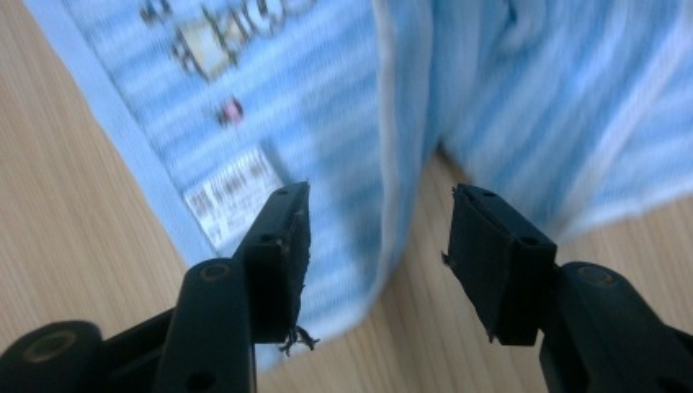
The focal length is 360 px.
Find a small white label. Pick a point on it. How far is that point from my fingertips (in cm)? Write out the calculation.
Where the fingertips would meet: pixel (373, 223), depth ≈ 11.2 cm
Small white label: pixel (232, 197), depth ≈ 14.7 cm
Forward = object depth - fingertip depth = 14.7 - 11.2 = 3.5 cm
Right of the fingertips ≈ -5.5 cm
Down from the fingertips ≈ -0.8 cm
Distance = sqrt(forward^2 + right^2 + down^2) = sqrt(3.5^2 + (-5.5)^2 + (-0.8)^2) = 6.6 cm
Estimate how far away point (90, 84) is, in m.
0.143
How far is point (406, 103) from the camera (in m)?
0.138
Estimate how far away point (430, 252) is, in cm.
15.2
